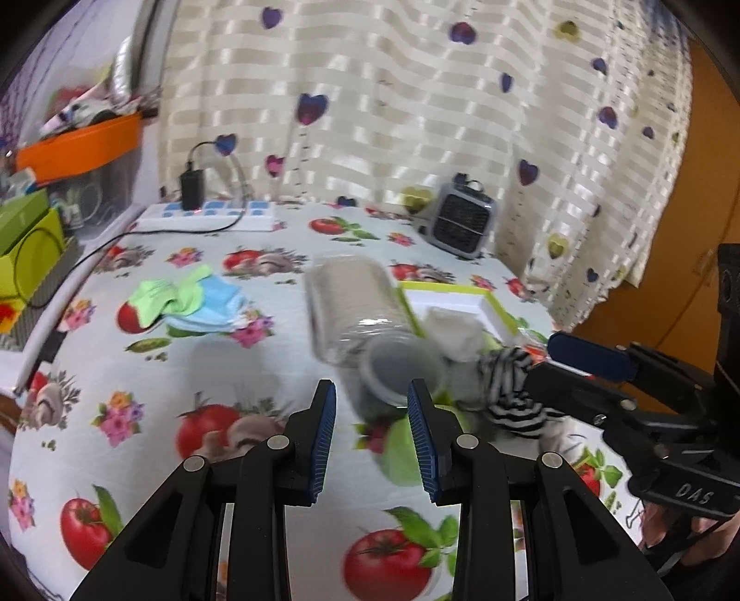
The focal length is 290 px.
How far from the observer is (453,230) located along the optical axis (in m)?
0.51

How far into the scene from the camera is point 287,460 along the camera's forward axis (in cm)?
7.3

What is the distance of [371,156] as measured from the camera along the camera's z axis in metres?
0.51

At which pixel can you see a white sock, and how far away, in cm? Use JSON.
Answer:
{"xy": [456, 331], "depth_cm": 23.2}

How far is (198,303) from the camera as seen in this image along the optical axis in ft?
0.82

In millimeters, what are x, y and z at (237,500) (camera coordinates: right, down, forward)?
(-32, 45, 53)

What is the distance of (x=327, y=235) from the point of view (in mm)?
478

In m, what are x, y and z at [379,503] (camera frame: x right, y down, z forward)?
(0.008, 0.146, 0.185)

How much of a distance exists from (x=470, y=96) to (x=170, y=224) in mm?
623

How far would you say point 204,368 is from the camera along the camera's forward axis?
23.3 centimetres

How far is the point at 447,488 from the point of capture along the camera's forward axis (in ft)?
0.21

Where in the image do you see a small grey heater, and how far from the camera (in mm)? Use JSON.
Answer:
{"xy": [462, 222], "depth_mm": 496}

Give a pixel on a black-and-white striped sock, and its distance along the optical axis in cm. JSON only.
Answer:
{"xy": [508, 383], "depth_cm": 19.9}

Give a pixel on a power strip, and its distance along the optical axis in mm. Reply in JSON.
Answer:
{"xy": [208, 217], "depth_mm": 395}

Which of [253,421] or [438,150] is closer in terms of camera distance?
[253,421]

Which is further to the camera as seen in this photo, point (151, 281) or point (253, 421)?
point (151, 281)

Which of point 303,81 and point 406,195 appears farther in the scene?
point 406,195

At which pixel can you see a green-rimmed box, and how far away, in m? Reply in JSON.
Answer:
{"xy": [497, 308], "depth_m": 0.380}

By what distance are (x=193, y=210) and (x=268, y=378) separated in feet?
1.15

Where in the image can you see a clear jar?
(402, 371)

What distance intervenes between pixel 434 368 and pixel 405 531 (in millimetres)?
136

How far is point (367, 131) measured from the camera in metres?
0.46

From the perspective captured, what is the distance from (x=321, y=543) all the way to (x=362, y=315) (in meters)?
0.19
